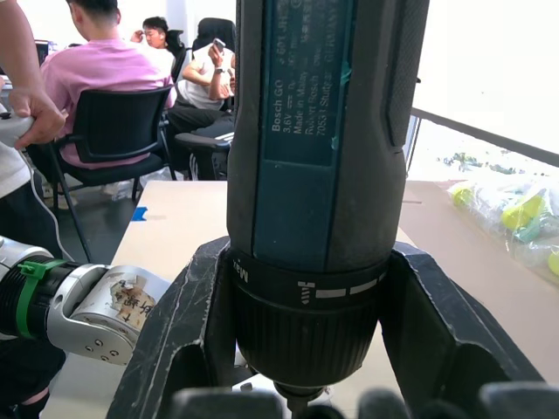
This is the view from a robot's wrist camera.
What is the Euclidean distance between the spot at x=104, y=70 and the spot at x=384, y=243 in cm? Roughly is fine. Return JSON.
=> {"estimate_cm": 142}
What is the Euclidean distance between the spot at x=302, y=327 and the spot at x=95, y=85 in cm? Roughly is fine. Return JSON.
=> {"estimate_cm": 141}
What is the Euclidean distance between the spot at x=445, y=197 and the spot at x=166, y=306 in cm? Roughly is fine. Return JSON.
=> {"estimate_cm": 66}
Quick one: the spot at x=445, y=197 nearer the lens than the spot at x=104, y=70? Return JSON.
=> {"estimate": true}
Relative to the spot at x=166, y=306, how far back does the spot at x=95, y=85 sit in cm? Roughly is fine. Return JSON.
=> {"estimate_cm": 116}
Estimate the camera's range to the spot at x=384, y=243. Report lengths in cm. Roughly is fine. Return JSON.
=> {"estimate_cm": 7}
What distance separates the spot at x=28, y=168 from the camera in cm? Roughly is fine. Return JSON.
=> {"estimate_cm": 65}
